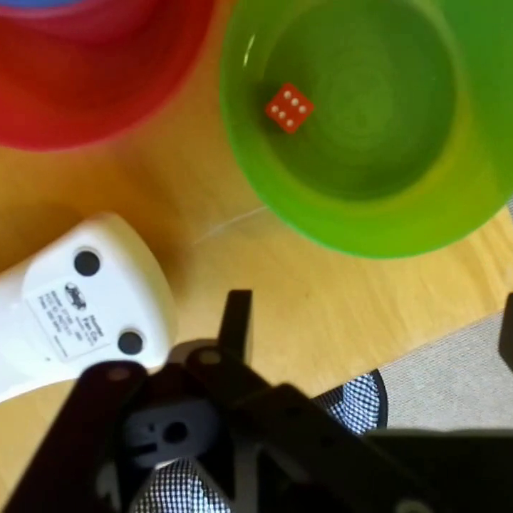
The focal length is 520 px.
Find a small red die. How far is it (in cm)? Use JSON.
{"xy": [290, 107], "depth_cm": 20.6}
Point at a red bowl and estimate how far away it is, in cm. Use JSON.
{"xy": [39, 91], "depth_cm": 20.9}
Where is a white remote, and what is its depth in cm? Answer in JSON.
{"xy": [74, 311], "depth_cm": 19.1}
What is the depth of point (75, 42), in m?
0.204
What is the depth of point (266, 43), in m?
0.212
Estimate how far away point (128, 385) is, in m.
0.105
